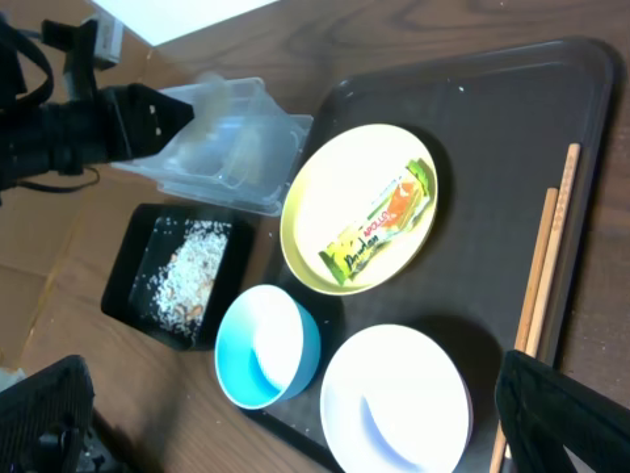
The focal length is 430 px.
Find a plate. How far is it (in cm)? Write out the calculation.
Location: (356, 164)
Opposite edges: (295, 274), (423, 146)
Apparent size = √((423 − 295)² + (274 − 146)²) = 181 px
Actual size ≈ 18.2 cm
Depth = focal length × actual size ÷ apparent size = 430 × 18.2 ÷ 181 = 43.2 cm
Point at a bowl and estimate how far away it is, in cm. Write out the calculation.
Location: (268, 347)
Opposite edges: (267, 285), (267, 405)
Apparent size = 405 − 285 = 120 px
Actual size ≈ 11.9 cm
Depth = focal length × actual size ÷ apparent size = 430 × 11.9 ÷ 120 = 42.6 cm
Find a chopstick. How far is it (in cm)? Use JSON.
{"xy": [554, 216], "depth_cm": 31.9}
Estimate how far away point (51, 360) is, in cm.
81.1
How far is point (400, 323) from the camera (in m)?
0.376
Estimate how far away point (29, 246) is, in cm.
90.8
